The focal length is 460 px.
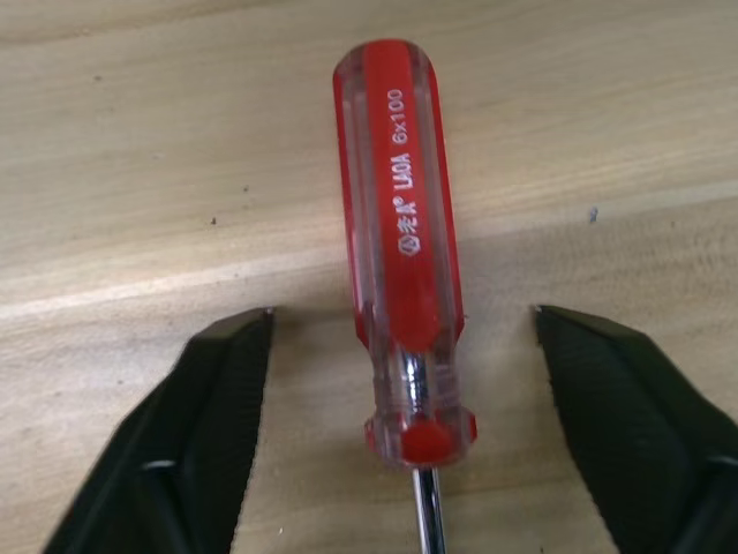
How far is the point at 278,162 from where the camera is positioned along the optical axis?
0.354ft

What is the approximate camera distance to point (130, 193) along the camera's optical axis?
0.108m

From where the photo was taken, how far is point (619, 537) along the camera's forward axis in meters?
0.072

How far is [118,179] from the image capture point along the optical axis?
4.26 inches

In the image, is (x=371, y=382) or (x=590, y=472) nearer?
(x=590, y=472)

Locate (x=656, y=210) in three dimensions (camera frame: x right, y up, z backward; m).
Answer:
(0.068, 0.016, -0.106)

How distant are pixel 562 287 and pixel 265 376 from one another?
0.227 feet

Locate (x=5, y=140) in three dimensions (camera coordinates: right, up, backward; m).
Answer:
(-0.089, 0.034, -0.110)

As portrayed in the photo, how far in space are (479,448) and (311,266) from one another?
5.4 centimetres

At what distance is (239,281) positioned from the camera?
105 millimetres

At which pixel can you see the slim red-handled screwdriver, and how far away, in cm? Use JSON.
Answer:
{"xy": [404, 247], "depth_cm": 8.8}

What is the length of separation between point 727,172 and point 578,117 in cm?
3.8

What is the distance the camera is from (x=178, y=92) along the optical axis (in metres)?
0.111

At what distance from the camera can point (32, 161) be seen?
109 mm

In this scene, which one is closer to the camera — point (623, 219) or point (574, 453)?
point (574, 453)

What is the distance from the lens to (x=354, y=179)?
0.094 meters

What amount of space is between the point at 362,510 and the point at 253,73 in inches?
4.14
